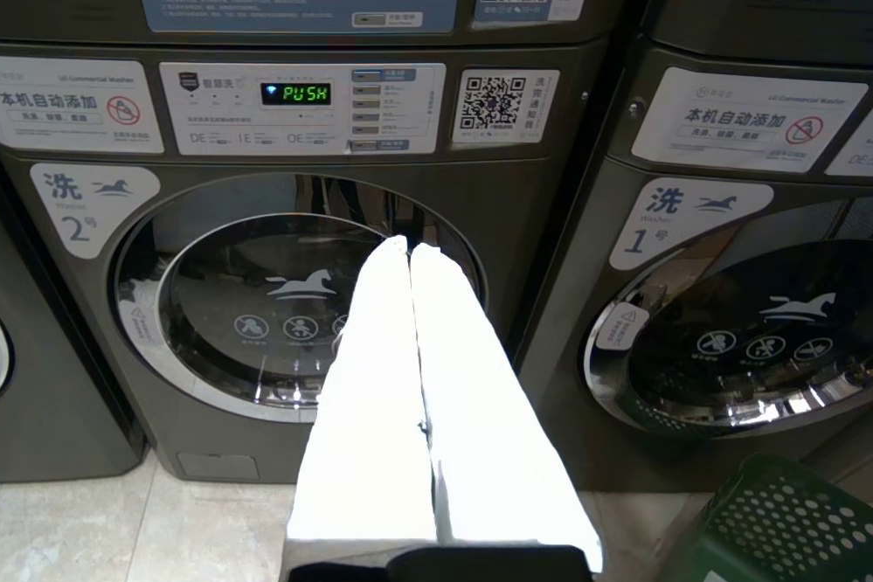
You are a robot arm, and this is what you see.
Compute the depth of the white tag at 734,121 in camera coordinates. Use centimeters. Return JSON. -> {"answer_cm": 58.8}
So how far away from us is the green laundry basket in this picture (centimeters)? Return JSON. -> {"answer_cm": 107.5}
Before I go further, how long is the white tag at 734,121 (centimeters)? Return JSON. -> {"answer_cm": 19.2}
